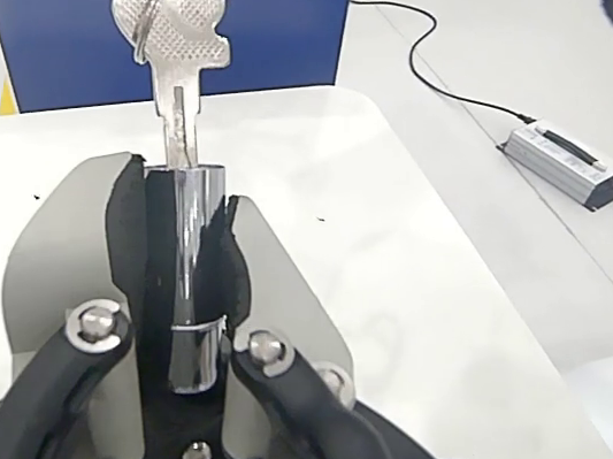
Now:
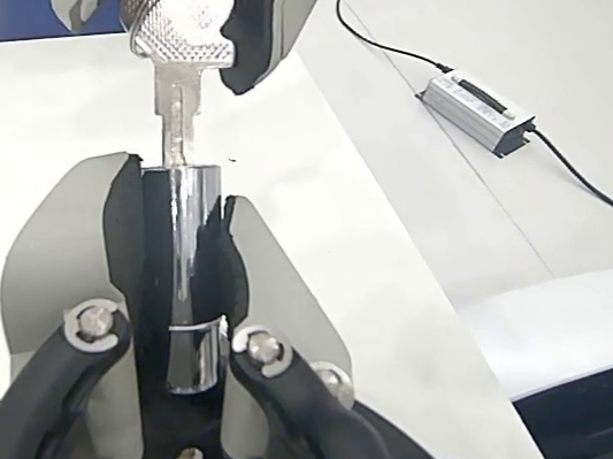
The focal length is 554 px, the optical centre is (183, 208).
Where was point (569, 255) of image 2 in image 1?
out of view
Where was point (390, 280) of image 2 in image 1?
[491, 344]
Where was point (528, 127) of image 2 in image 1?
out of view
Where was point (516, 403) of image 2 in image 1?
out of view
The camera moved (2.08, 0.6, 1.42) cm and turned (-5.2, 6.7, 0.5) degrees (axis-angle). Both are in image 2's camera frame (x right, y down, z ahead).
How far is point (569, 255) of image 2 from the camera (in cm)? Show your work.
In image 1: out of view, so can't triangulate
Depth ≈ 121.8 cm
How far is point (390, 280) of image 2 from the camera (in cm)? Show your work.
In image 1: (491, 344)
Lens distortion: too large to triangulate
Depth ≈ 39.3 cm
